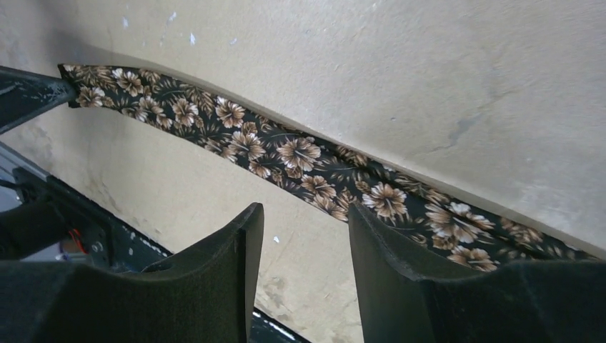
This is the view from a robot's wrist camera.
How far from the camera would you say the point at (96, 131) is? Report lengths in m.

0.321 m

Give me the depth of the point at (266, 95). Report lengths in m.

0.209 m

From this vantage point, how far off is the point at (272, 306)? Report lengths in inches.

11.7 in

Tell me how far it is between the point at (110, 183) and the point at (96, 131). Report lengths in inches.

2.4 in

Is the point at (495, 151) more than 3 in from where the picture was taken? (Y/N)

Y

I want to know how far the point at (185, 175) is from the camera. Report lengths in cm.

28.1 cm

